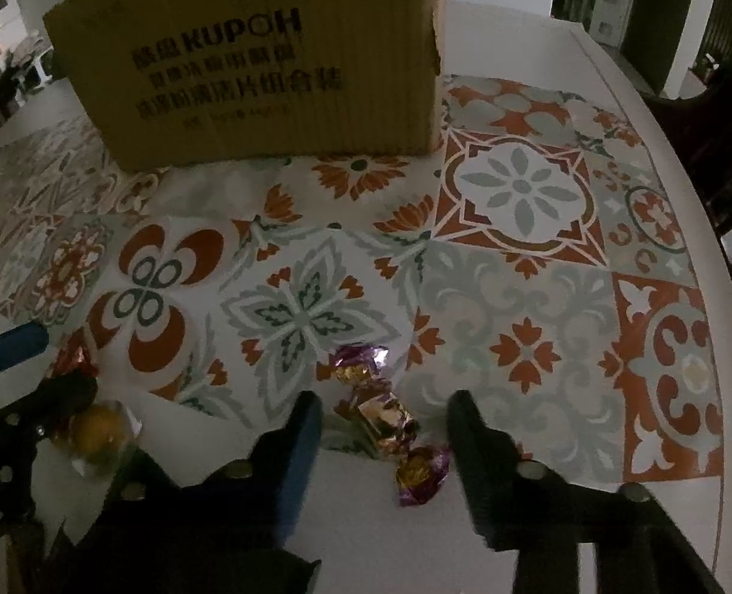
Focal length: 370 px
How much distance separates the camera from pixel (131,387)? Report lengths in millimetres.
139 millimetres.
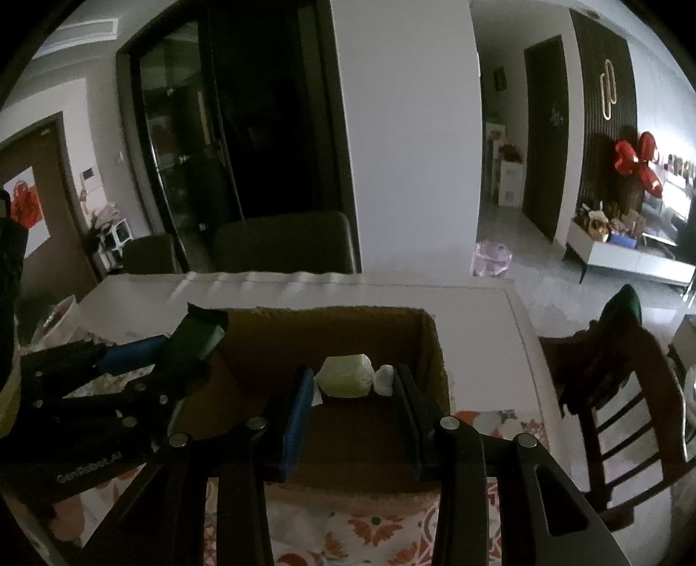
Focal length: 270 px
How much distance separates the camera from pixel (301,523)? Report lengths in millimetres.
198 millimetres.
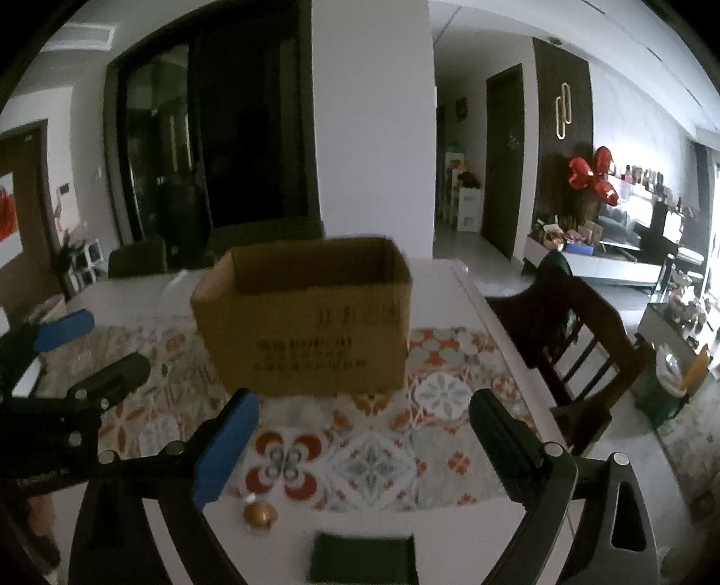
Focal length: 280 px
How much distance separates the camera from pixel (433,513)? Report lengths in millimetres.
198 millimetres.
